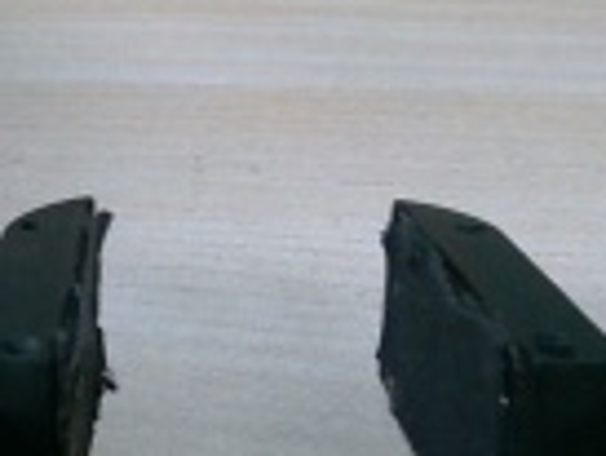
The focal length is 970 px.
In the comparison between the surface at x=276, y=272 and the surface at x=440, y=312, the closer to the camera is the surface at x=440, y=312.
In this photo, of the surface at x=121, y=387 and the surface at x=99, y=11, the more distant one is the surface at x=99, y=11.
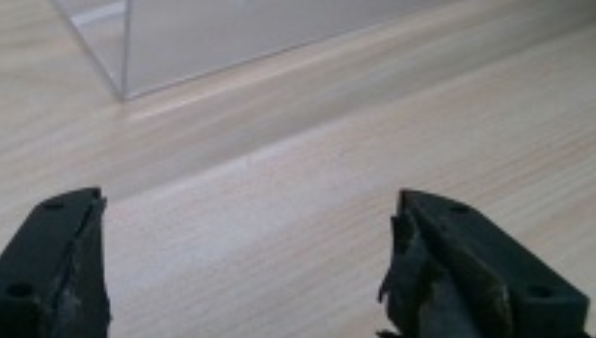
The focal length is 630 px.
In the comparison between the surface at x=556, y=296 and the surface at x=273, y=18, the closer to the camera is the surface at x=556, y=296.
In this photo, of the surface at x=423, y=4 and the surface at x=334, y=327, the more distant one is the surface at x=423, y=4.
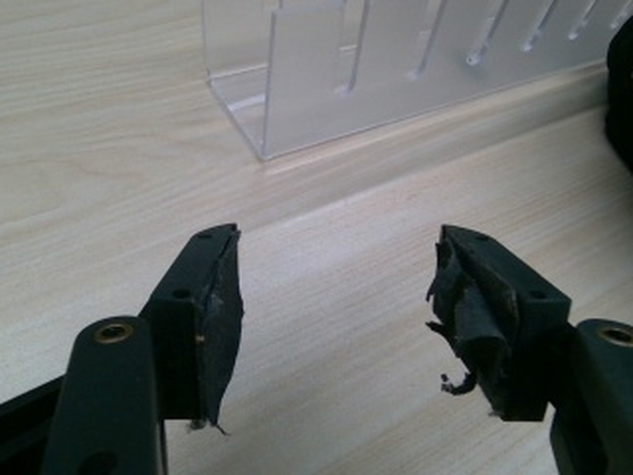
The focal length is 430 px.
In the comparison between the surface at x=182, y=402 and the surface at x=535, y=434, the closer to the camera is the surface at x=182, y=402.
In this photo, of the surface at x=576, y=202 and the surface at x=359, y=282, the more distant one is the surface at x=576, y=202.
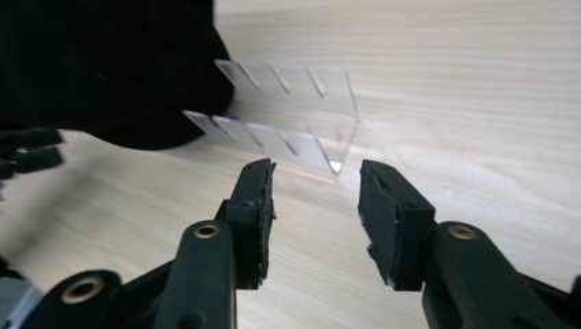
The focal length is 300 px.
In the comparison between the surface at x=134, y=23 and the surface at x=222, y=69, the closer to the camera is the surface at x=134, y=23.
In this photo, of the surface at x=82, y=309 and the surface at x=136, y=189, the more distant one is the surface at x=136, y=189.
